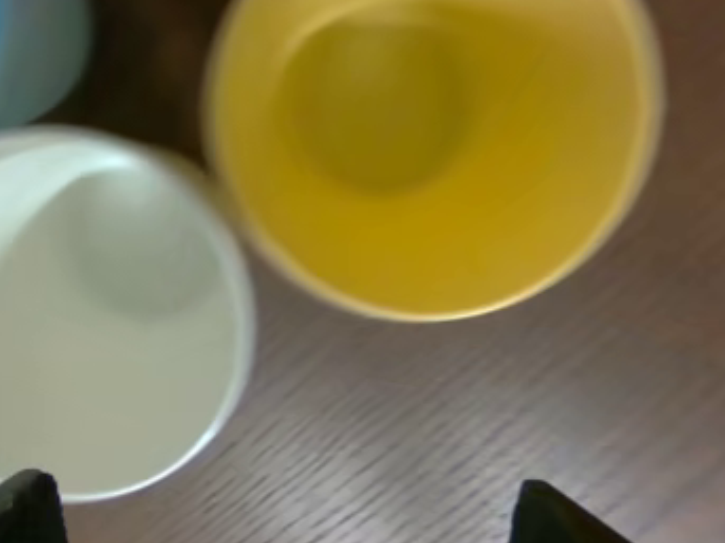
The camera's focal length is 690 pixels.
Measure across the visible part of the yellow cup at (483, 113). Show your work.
True span ≈ 7.9 cm
Edge pixels: (208, 113), (660, 113)
Apparent span = 660 - 208 = 452 px
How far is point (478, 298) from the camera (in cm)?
13.0
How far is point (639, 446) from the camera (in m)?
0.224
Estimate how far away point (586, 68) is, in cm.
12.9
